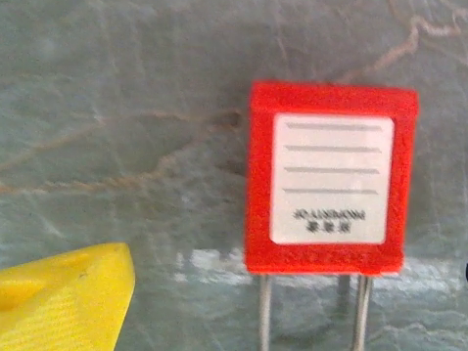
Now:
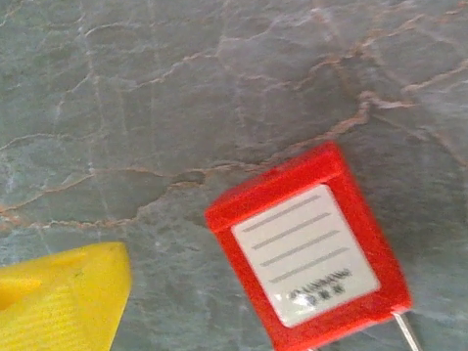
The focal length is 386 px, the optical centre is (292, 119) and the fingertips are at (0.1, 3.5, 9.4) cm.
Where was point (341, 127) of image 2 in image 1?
[390, 55]
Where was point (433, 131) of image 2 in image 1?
out of view
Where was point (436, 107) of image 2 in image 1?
out of view
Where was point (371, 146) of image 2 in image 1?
[420, 74]
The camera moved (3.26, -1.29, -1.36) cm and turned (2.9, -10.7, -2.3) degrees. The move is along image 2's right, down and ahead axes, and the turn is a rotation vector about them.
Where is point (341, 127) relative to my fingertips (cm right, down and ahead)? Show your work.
In image 1: (390, 55)
Lens distortion: small
With the camera's turn undone = (390, 55) rotated by (-2.9, 10.7, 2.3) degrees = (473, 77)
Shift in x = 473 − 341 = 132 px
Pixels from centre = 473 − 292 = 181 px
Depth = (focal length × move right − pixels from centre × move ahead) / shift = (386 × 3.26 − 181 × (-1.36)) / 132 = (1258.36 − (-246.16)) / 132 = 1504.52 / 132 = 11.4 cm
Right of the camera = (x − centre x) × depth / focal length = (341 − 292) × 11.4 / 386 = 1.4 cm
Down from the camera = (y − centre y) × depth / focal length = (127 − 119) × 11.4 / 386 = 0.2 cm
From the fingertips = (right, down, depth) − fingertips = (1.4, 0.2, 11.4) − (0.1, 3.5, 9.4) = (1.3, -3.3, 2.0) cm
Between the fingers? no
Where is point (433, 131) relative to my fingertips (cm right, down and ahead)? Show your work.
In image 1: out of view, so can't triangulate
Depth by eye ≈ 11.1 cm
Right of the camera = (x − centre x) × depth / focal length = (433 − 292) × 11.1 / 386 = 4.1 cm
Down from the camera = (y − centre y) × depth / focal length = (131 − 119) × 11.1 / 386 = 0.3 cm
From the fingertips = (right, down, depth) − fingertips = (4.1, 0.3, 11.1) − (0.1, 3.5, 9.4) = (4.0, -3.2, 1.7) cm
Between the fingers? no
